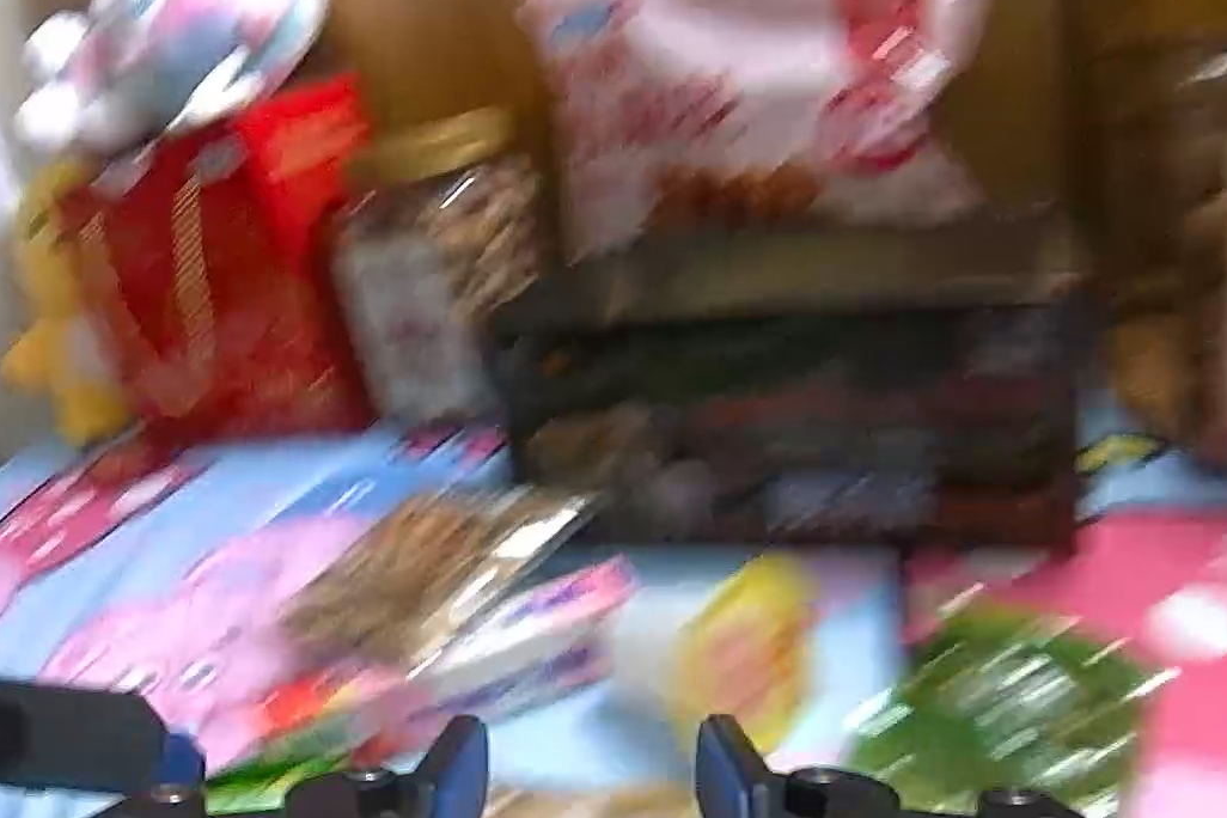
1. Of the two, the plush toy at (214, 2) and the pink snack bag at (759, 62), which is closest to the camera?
The pink snack bag is closer.
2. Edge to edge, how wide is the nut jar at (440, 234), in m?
0.107 m or so.
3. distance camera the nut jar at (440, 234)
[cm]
It's 40.3 cm away.
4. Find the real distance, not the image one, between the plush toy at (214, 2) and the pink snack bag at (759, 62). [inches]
That's roughly 11.9 in.
